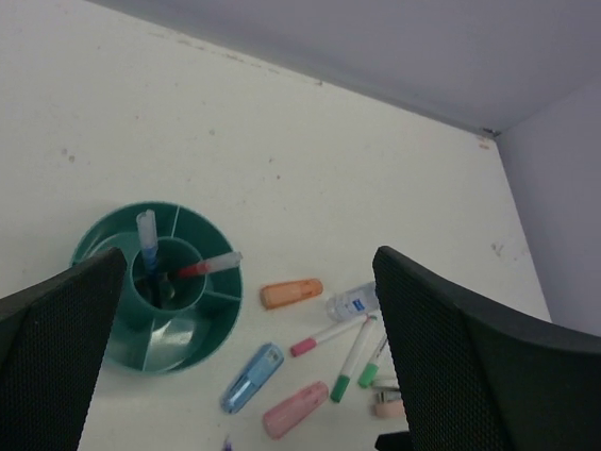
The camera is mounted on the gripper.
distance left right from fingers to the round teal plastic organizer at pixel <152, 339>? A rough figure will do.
Left 4 inches

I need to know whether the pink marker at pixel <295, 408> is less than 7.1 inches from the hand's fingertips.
No

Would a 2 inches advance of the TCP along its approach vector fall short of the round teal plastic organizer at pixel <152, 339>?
Yes

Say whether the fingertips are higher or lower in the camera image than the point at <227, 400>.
Higher

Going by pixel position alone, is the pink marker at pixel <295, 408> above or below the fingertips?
Below

